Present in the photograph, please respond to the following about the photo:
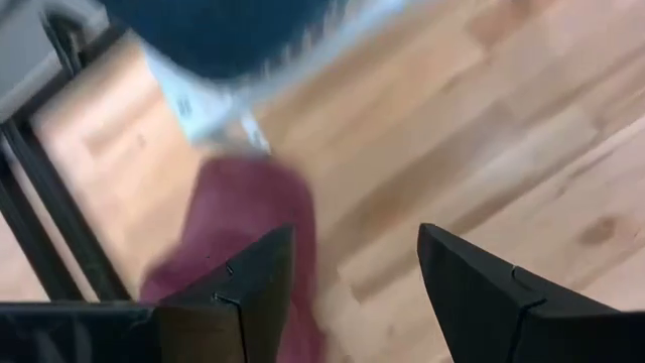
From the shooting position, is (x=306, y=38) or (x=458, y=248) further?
(x=306, y=38)

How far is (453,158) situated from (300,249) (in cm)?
18.6

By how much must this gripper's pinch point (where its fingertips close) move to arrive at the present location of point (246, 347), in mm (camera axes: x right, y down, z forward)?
(-25, 12, -47)

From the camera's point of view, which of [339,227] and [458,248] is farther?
[339,227]

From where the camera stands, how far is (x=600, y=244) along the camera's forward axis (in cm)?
31.3

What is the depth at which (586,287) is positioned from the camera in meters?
0.312

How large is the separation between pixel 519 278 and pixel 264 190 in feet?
0.958

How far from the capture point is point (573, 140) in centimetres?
31.7

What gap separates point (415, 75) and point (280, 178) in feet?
0.593

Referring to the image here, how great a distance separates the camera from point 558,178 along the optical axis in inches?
12.57

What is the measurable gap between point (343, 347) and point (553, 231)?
0.248 metres

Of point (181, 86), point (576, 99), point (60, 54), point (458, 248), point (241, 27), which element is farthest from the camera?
point (60, 54)

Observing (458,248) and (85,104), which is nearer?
(458,248)

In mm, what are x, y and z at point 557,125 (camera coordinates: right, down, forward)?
(231, -58, 319)

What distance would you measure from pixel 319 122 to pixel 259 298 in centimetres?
30.7

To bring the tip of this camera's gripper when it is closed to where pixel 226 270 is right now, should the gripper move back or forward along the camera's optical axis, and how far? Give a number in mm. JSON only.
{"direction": "back", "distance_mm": 38}

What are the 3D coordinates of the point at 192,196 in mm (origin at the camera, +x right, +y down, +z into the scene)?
(-148, 13, 367)

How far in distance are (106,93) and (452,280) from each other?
47.0 centimetres

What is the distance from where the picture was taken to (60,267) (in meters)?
0.400

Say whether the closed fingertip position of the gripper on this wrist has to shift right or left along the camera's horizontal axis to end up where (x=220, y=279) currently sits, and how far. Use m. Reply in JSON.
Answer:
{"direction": "left", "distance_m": 0.032}

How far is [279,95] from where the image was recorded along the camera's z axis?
1.217 feet

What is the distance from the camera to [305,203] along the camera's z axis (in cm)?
36.1

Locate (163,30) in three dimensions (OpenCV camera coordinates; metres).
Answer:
(-0.096, -0.091, 0.192)

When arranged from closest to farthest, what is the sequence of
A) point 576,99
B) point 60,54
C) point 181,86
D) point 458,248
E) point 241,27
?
point 458,248, point 241,27, point 181,86, point 576,99, point 60,54

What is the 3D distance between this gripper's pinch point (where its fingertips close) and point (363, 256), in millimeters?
252

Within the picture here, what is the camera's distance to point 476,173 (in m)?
0.332

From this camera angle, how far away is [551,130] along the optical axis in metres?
0.320
